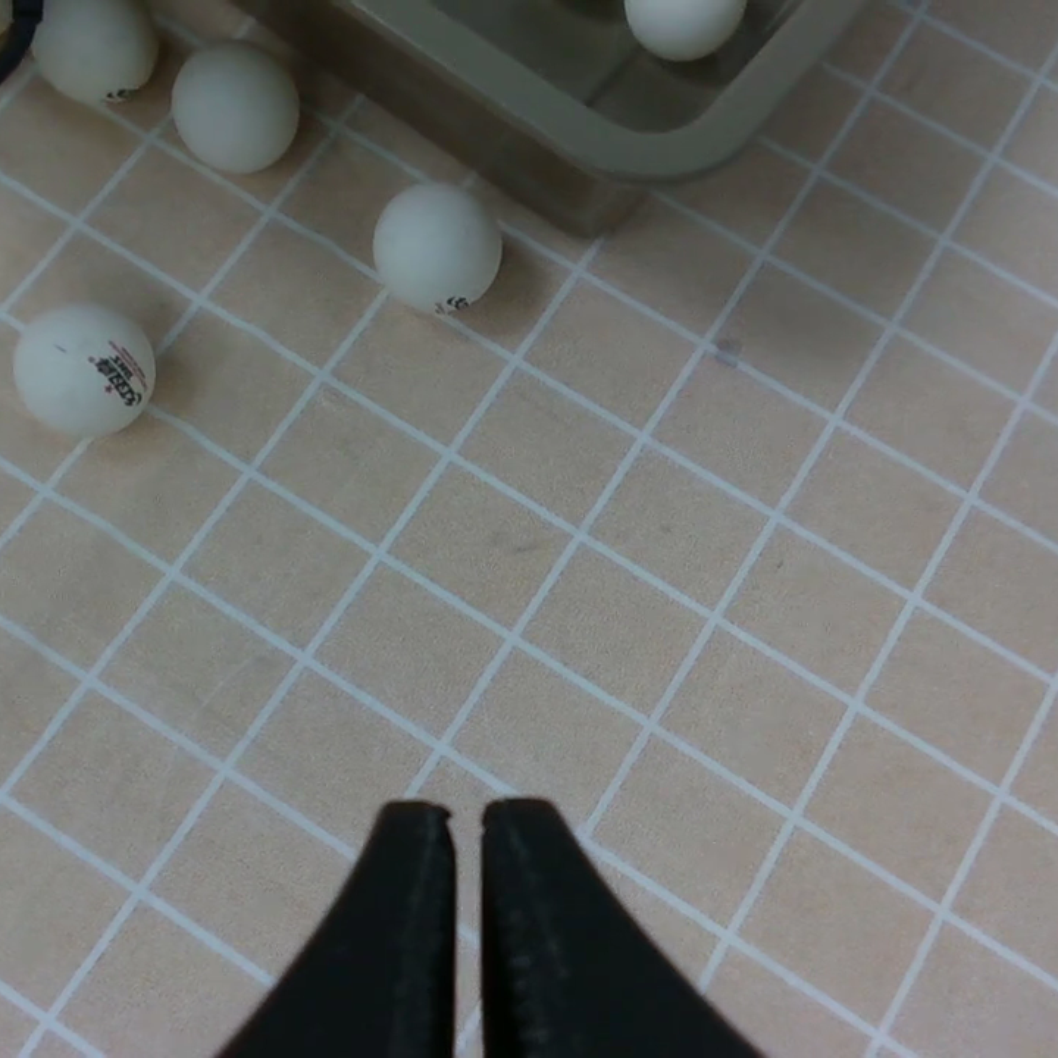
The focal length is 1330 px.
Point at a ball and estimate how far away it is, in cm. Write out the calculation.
Pixel: (81, 357)
Opposite edges: (13, 371), (155, 371)
Span in the image = 155 - 13 = 142 px
Actual span ~ 3.9 cm
Distance = focal length * actual span / span in the image = 1330 * 3.9 / 142 = 36.5 cm
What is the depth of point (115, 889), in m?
0.37
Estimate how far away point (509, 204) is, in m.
0.44
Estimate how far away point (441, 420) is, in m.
0.42
